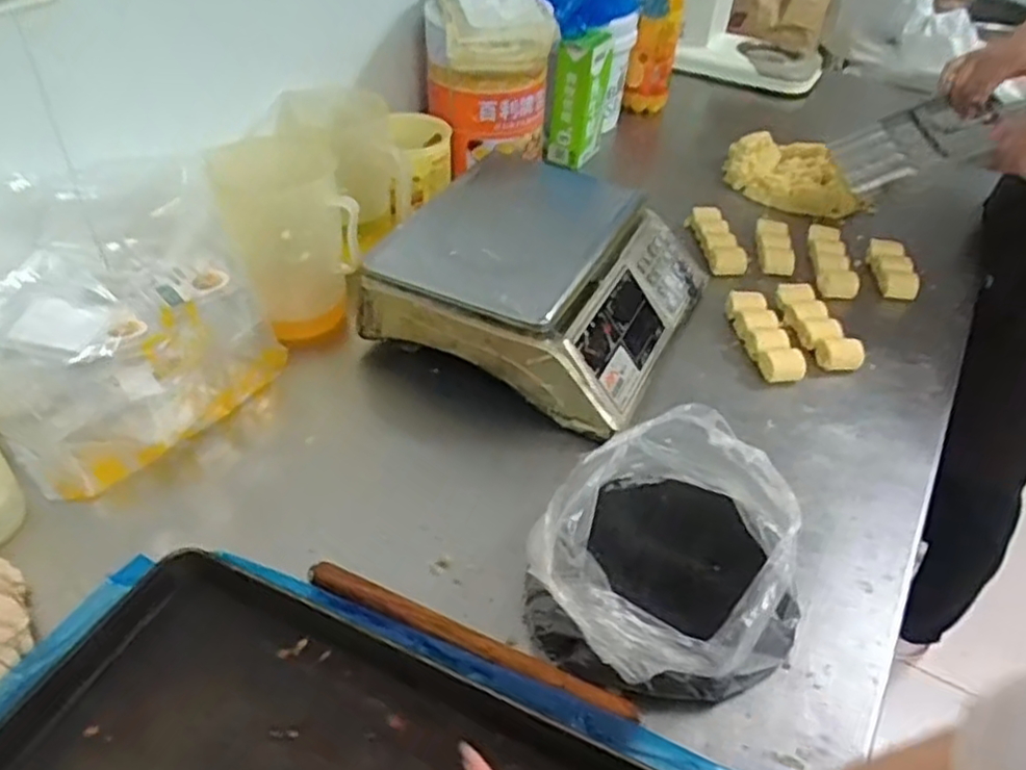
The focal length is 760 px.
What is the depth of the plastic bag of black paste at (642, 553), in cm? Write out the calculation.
Edge pixels: (686, 403), (684, 701)
True size ≈ 25.4 cm
Size in pixels = √((686 − 684)² + (701 − 403)²) = 298 px
Depth = focal length × true size ÷ size in pixels = 760 × 25.4 ÷ 298 = 64.8 cm
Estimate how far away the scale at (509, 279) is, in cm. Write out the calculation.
Edge pixels: (370, 251), (651, 376)
True size ≈ 37.0 cm
Size in pixels = √((651 − 370)² + (376 − 251)²) = 308 px
Depth = focal length × true size ÷ size in pixels = 760 × 37.0 ÷ 308 = 91.3 cm
